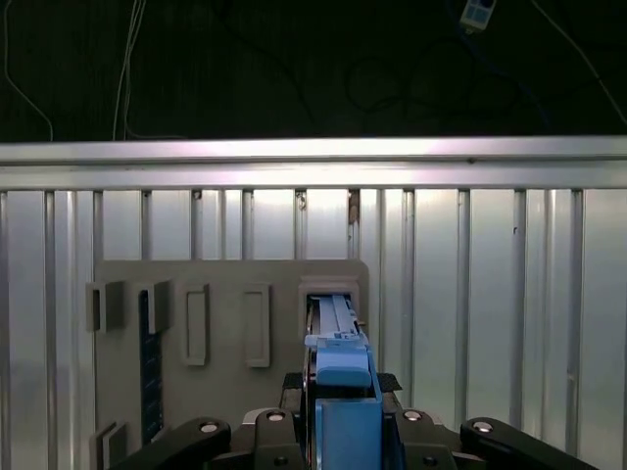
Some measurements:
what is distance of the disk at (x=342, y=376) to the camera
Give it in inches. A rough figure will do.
About 5 in.
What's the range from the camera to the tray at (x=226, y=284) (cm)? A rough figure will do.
About 28 cm.
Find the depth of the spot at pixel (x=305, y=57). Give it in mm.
About 1123 mm.
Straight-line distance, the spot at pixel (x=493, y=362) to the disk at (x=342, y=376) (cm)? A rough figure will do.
About 20 cm.
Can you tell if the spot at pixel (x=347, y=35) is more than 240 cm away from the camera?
No.
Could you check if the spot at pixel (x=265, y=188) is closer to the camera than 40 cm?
Yes.
